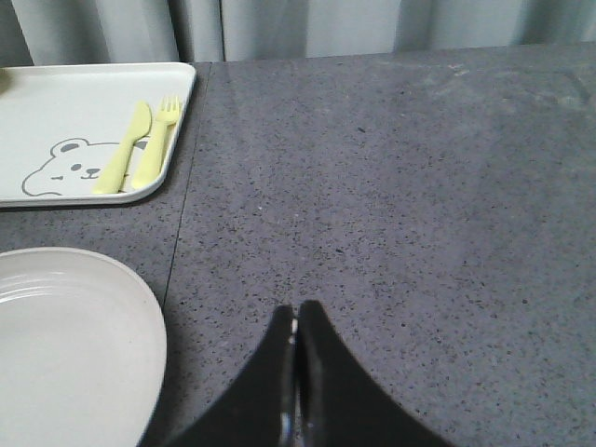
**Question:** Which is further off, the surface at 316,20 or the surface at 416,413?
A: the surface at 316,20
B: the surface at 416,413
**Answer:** A

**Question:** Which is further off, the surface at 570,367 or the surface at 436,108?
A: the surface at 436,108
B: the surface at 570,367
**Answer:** A

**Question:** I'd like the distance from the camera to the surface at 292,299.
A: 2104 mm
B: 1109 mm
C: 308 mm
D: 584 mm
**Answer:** C

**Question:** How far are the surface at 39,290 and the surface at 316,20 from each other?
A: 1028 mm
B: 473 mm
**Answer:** B

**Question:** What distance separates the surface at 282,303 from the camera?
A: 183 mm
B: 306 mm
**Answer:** B

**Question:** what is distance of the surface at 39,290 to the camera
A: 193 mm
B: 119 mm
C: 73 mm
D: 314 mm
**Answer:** D

